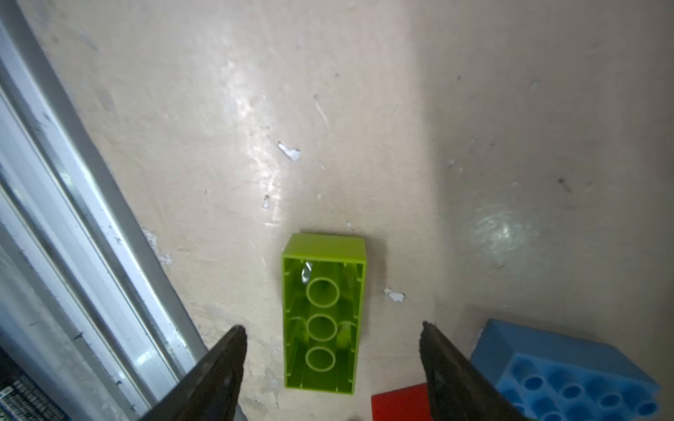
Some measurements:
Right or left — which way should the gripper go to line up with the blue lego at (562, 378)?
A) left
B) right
B
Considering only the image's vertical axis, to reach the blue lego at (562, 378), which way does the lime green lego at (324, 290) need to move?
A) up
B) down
B
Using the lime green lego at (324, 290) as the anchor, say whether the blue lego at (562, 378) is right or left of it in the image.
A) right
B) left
A
